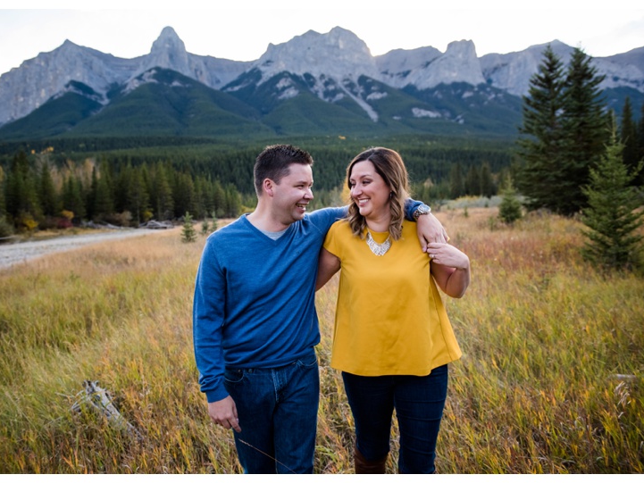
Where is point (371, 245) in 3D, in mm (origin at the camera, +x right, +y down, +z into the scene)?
(271, 20, 2023)

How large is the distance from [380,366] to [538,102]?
57.5 ft

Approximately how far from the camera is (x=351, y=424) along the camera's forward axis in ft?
9.69

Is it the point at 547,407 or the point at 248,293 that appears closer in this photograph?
the point at 248,293

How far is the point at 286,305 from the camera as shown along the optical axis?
6.36 ft

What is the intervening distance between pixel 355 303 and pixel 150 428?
2.22m

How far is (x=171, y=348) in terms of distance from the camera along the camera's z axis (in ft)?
13.9

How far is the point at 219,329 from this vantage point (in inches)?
72.6

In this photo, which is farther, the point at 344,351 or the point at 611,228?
the point at 611,228

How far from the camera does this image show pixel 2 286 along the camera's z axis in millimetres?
8872

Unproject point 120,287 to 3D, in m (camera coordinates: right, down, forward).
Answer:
(-4.48, 1.01, 7.88)

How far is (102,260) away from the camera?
12977mm

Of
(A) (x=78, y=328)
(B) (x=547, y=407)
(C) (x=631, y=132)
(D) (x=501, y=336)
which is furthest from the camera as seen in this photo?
(C) (x=631, y=132)

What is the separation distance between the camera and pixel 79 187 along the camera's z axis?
39.8 metres

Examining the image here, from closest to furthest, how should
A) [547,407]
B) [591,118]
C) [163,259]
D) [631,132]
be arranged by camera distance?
[547,407], [163,259], [591,118], [631,132]

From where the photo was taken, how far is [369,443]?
6.96 feet

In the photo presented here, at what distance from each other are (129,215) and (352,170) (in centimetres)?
4435

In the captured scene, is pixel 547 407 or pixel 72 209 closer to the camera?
pixel 547 407

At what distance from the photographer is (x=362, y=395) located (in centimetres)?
205

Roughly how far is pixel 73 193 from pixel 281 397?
45.4 meters

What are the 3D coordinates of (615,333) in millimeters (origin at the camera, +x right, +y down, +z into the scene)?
(3185, 1000, 4031)

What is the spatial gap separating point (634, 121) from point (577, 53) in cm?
3465

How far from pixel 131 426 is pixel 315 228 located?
7.76ft
